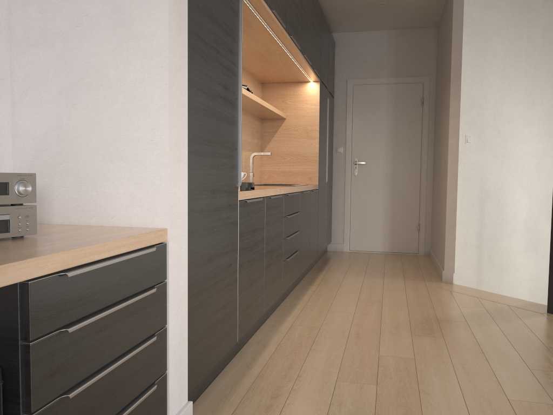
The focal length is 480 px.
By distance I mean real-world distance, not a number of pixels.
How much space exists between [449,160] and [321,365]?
2.59m

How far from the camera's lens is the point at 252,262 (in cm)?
256

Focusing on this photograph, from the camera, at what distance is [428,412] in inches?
74.5

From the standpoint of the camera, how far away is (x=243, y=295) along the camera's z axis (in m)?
2.42

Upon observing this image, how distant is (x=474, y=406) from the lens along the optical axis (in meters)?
1.95

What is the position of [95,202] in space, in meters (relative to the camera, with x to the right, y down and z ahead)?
(-0.61, -0.02, 1.63)

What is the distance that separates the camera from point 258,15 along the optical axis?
111 inches

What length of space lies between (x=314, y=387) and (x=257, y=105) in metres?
2.51

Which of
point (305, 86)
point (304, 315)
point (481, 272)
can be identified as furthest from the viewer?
point (305, 86)

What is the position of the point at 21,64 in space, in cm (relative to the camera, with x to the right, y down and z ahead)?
(-89, -50, 166)

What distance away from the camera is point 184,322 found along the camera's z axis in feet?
5.62

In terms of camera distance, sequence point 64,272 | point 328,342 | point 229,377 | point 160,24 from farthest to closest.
point 328,342, point 229,377, point 160,24, point 64,272

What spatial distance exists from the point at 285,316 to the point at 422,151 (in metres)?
3.38

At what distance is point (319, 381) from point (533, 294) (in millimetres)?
3653

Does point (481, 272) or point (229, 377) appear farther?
point (481, 272)

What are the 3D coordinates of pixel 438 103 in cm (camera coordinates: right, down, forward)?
(179, -115, 530)

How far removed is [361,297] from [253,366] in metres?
1.57

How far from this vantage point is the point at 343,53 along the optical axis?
5892 mm

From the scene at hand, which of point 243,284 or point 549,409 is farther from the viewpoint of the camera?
point 243,284

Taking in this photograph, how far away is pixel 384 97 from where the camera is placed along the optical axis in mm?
5806

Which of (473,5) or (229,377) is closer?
(229,377)

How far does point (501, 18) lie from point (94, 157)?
4.12 metres

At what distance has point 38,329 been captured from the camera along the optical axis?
3.28 feet
